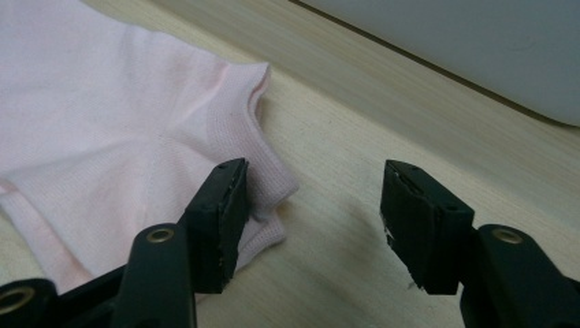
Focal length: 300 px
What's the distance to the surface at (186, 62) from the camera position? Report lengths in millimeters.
Somewhere near 119 millimeters.
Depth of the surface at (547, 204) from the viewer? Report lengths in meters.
Maybe 0.125 meters.
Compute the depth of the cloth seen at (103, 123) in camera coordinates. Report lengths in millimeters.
Somewhere near 107 millimeters.
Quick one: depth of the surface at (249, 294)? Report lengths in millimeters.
I'd say 105 millimeters.
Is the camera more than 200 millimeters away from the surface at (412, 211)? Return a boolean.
False
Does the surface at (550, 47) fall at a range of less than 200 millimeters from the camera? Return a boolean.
True
